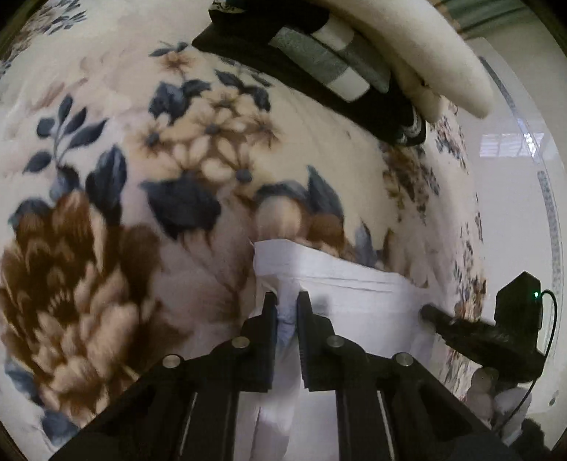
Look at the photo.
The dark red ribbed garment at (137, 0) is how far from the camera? I can't answer that: there isn't a dark red ribbed garment in the photo.
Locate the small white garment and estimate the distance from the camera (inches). (349, 302), 6.7 in
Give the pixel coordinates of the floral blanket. (136, 155)
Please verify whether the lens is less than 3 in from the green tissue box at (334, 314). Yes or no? I can't find the green tissue box in this picture.
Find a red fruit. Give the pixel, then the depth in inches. This photo doesn't show any red fruit.
